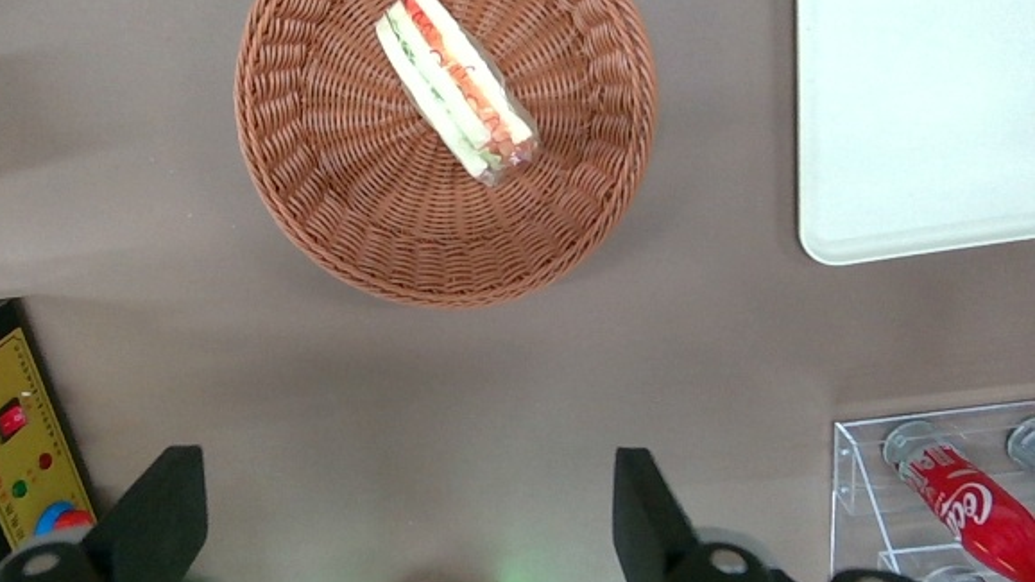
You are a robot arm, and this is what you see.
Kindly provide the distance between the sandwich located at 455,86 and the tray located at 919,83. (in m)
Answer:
My estimate is 0.357 m.
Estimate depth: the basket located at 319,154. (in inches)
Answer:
Somewhere near 21.5 in.
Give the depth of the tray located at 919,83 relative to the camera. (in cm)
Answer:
I'd say 51.9 cm.
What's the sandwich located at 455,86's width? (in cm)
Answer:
roughly 5.5 cm
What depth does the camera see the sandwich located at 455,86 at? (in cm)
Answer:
The depth is 43.9 cm.
